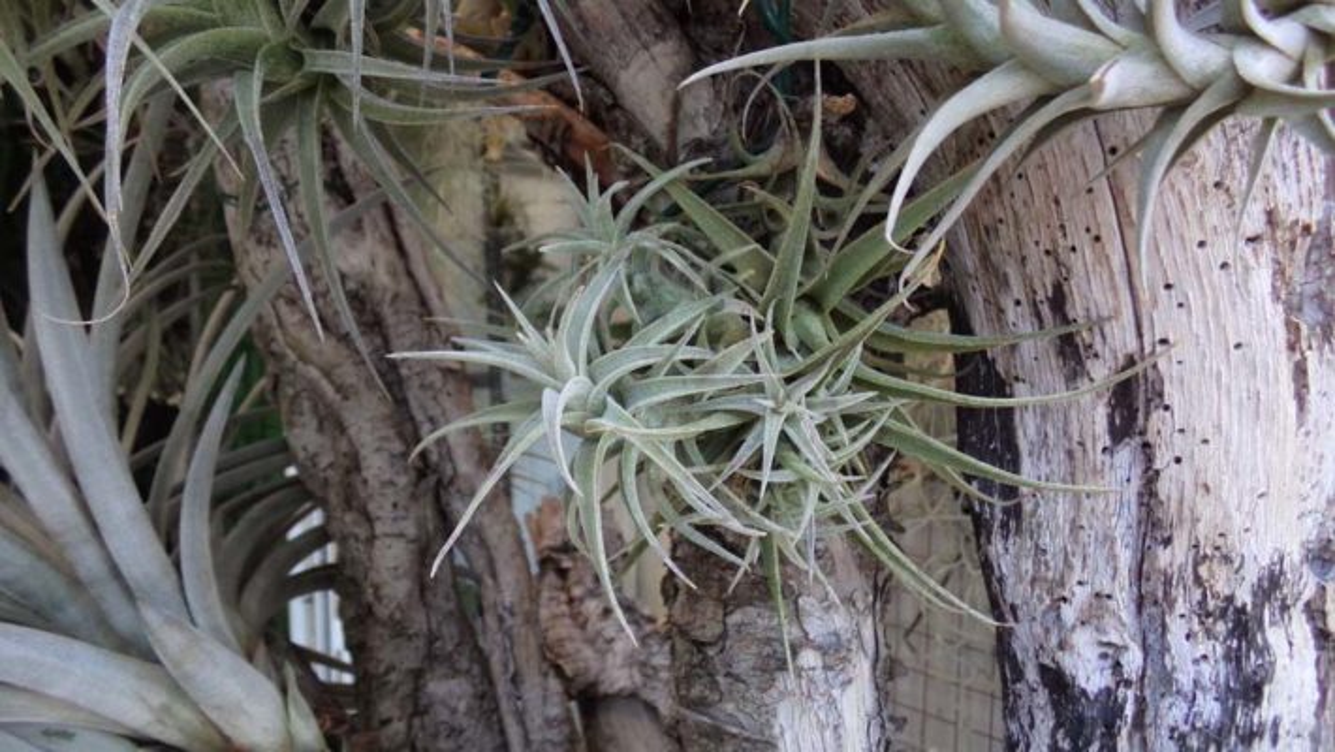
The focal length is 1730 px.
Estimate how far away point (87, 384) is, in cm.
56.2
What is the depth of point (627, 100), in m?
0.491
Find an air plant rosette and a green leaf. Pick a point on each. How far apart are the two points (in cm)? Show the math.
Air plant rosette: at (728, 378), depth: about 40.1 cm
Green leaf: at (89, 418), depth: about 56.1 cm
Gap in the image plane: about 20.2 cm
Depth gap = 56.1 - 40.1 = 16.0 cm
Total distance = sqrt(gap in the image plane^2 + depth gap^2) = sqrt(20.2^2 + 16.0^2) = 25.8 cm
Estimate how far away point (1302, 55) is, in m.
0.350
